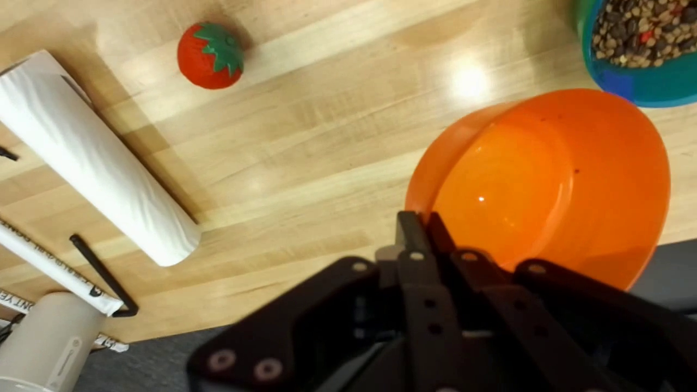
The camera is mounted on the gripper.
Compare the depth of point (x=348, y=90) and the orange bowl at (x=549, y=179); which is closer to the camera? orange bowl at (x=549, y=179)
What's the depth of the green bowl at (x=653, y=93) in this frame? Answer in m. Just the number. 0.257
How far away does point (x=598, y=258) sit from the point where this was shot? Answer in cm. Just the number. 20.2
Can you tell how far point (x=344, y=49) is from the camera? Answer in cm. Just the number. 29.5
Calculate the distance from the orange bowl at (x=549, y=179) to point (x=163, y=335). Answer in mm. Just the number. 576
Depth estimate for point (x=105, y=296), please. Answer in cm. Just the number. 52.0
